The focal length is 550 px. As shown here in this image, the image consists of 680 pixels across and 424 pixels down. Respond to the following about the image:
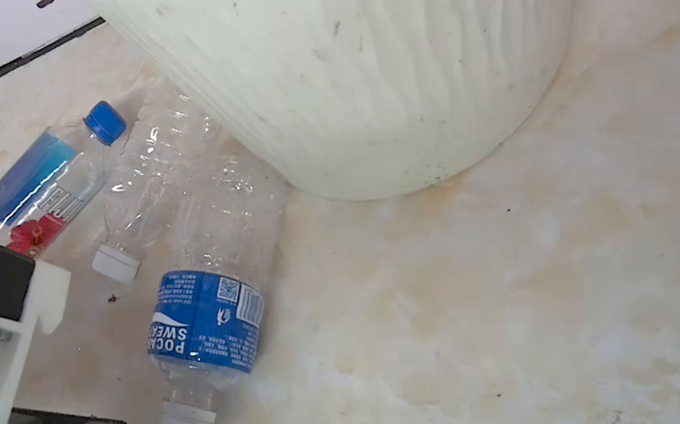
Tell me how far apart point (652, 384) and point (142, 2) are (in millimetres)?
266

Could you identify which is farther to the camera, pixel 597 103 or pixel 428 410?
pixel 597 103

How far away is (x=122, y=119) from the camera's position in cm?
43.9

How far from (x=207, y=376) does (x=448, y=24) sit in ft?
0.687

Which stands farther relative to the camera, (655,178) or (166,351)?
(655,178)

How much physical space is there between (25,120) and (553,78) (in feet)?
1.599

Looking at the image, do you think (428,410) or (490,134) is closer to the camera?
(428,410)

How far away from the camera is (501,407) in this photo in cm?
29.1

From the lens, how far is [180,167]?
426mm

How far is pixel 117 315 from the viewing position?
392 millimetres

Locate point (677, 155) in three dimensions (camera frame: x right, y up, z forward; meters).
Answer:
(0.159, 0.026, 0.314)

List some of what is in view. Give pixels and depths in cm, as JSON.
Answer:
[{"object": "blue label", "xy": [203, 326], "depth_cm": 29.3}, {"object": "bin", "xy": [348, 3], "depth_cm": 20.2}]

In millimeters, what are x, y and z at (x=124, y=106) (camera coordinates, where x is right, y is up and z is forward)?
(-202, 92, 481)

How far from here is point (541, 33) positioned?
0.289m

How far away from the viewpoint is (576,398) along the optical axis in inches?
11.18

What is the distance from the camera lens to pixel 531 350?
0.298m

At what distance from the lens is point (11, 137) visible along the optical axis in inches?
20.81

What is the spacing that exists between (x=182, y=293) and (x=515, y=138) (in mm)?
208
